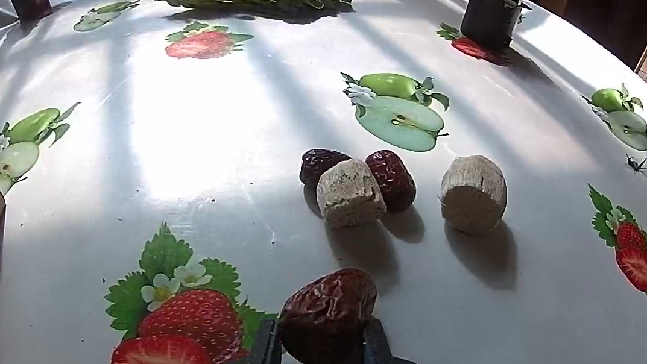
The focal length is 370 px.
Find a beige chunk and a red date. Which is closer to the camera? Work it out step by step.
Beige chunk: at (350, 198), depth ≈ 14.7 cm
Red date: at (320, 323), depth ≈ 11.0 cm
Depths: 11.0 < 14.7
Closer to the camera: red date
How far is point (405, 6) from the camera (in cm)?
37.2
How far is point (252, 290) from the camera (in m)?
0.15
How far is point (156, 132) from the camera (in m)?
0.20
